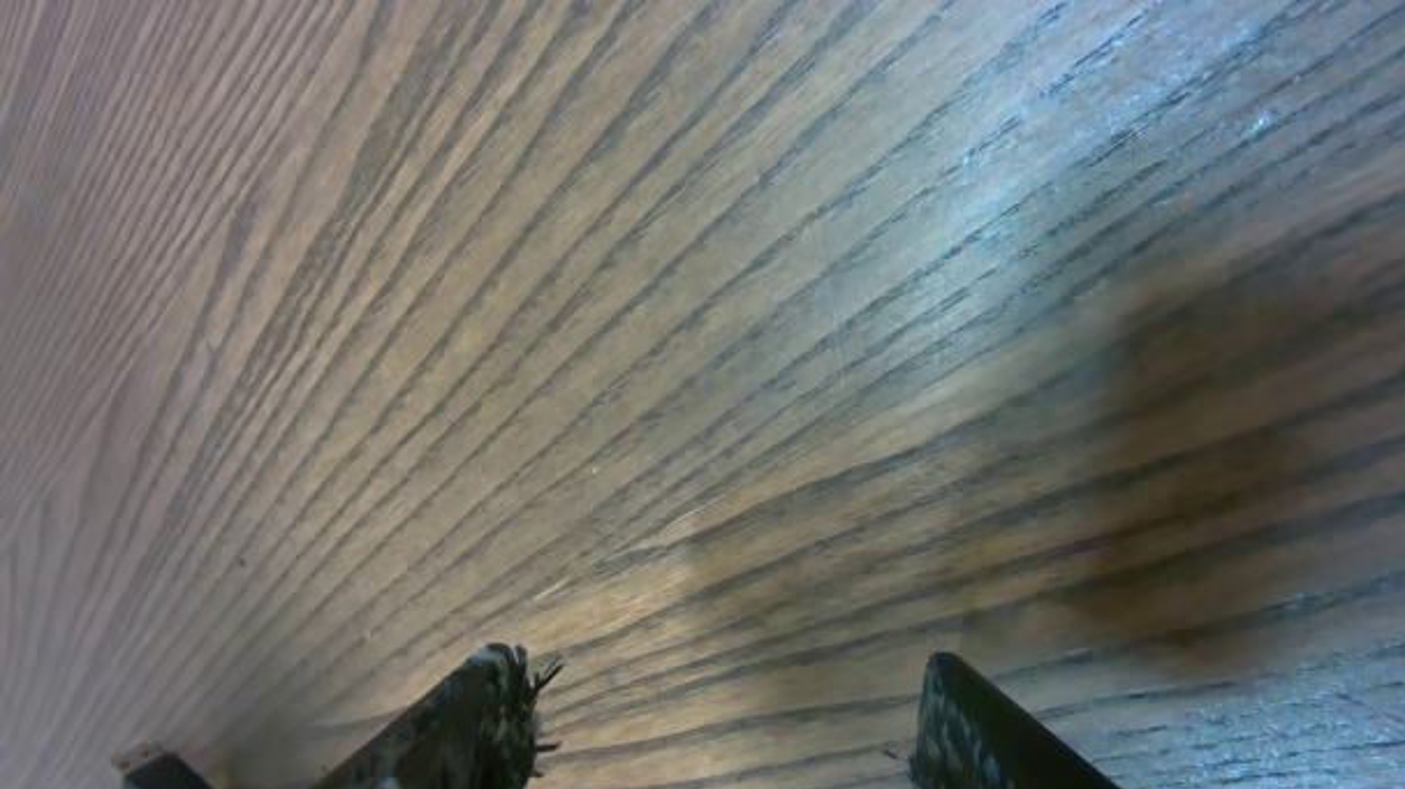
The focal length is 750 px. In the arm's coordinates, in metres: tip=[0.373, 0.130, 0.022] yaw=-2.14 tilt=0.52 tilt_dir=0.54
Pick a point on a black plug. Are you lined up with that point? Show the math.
Black plug: pixel (167, 787)
Spot straight below the gripper: (824, 591)
Error right in the image: about -0.229 m
Error up in the image: about -0.122 m
Image right, in the arm's axes = (cos(yaw), sin(yaw)) = (cos(-2.14), sin(-2.14)) = (-0.539, -0.842)
Image up, in the arm's axes = (-sin(yaw), cos(yaw)) = (0.842, -0.539)
Move = error right * image right + error up * image up = -0.229 * (-0.539, -0.842) + (-0.122) * (0.842, -0.539) = (0.021, 0.259) m
New position = tip + move = (0.373, 0.130) + (0.021, 0.259) = (0.394, 0.389) m
Distance to move = sqrt(0.021^2 + 0.259^2) = 0.260 m
Lined up (within 0.02 m)? 0.260 >= 0.02, so no
